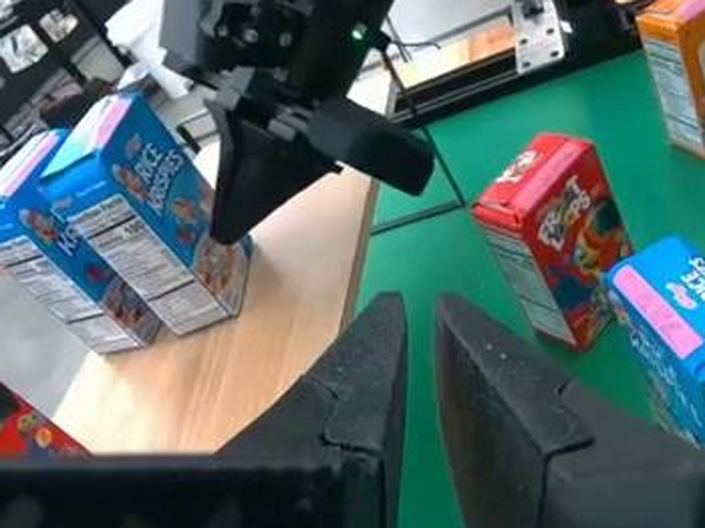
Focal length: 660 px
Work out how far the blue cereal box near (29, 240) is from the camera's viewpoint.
I'd estimate 34.6 cm.
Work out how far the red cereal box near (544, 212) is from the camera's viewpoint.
I'd estimate 36.9 cm.
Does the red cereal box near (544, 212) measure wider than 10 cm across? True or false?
False.
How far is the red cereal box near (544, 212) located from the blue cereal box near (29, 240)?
28.2 cm
